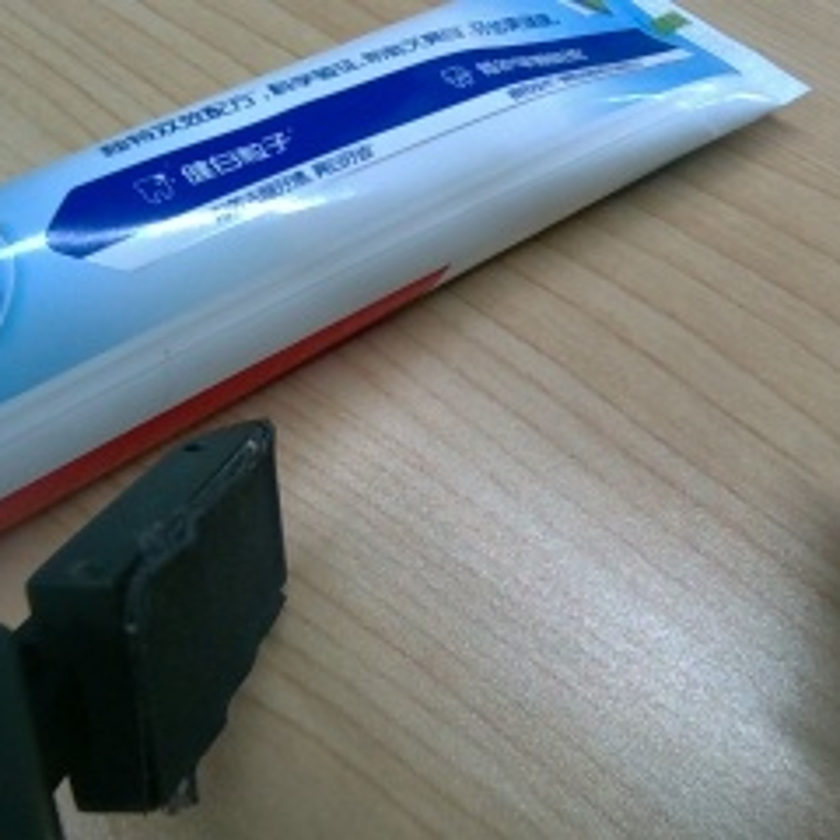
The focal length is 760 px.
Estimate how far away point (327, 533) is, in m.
0.107
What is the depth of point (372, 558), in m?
0.106
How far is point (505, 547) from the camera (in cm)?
10.6
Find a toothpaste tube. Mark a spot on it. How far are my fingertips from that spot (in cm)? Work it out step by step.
Where the fingertips would meet: pixel (570, 464), depth ≈ 11.2 cm
Toothpaste tube: pixel (1, 344), depth ≈ 8.9 cm
Forward = object depth − fingertip depth = 8.9 − 11.2 = -2.3 cm
Right of the fingertips ≈ -6.8 cm
Down from the fingertips ≈ -1.5 cm
Total distance = √(forward² + right² + down²) = √((-2.3)² + (-6.8)² + (-1.5)²) = 7.3 cm
